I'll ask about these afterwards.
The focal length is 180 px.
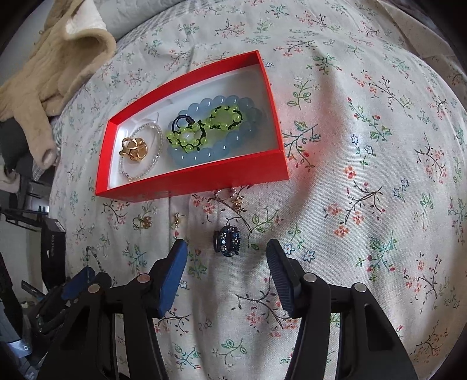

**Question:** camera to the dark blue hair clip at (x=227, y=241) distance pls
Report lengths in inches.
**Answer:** 5.1 inches

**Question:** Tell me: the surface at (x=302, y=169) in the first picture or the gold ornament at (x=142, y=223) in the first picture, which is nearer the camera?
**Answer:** the surface at (x=302, y=169) in the first picture

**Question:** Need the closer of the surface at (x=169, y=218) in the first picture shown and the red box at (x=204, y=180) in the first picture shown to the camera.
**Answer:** the red box at (x=204, y=180) in the first picture shown

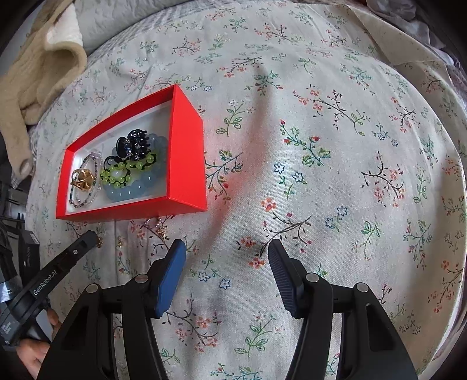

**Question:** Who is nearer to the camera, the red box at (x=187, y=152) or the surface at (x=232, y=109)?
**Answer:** the red box at (x=187, y=152)

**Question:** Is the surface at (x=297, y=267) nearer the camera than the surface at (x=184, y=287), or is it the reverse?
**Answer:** the surface at (x=297, y=267)

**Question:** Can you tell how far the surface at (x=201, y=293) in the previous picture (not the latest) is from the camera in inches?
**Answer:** 5.8 inches

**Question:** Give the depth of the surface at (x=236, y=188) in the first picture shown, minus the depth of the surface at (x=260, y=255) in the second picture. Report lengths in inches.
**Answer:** 0.8 inches

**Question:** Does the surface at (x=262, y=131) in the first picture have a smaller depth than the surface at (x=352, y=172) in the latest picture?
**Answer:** yes

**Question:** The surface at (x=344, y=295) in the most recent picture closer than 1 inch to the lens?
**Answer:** no

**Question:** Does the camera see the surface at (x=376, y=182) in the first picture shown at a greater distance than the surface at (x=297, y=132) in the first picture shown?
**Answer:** no

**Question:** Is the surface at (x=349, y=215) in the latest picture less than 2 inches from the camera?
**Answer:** no

